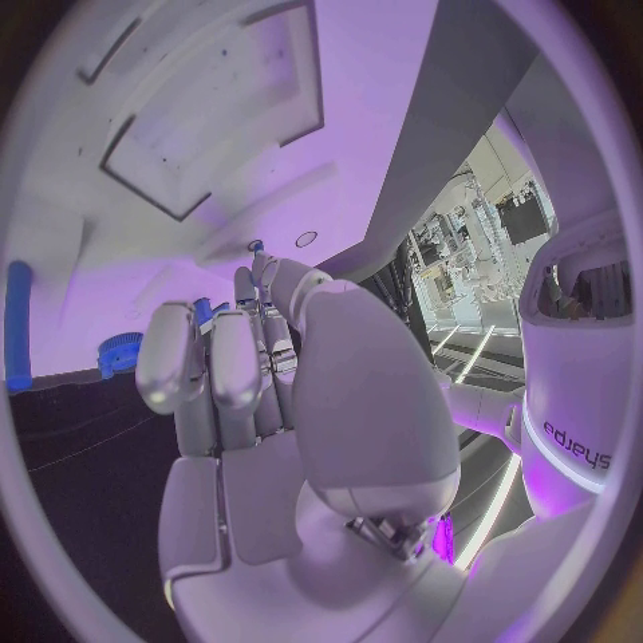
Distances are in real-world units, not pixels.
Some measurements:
The direct distance between the spot at pixel (x=426, y=245) and the spot at pixel (x=216, y=291) works out to 3.483 meters.
Looking through the camera, the spot at pixel (x=466, y=283) is about 2.576 meters away.
From the camera's viewpoint, the closer of the spot at pixel (x=216, y=291) and the spot at pixel (x=426, y=245) is the spot at pixel (x=216, y=291).
Checking the spot at pixel (x=206, y=265) against the spot at pixel (x=174, y=261), the one with less depth is the spot at pixel (x=174, y=261).
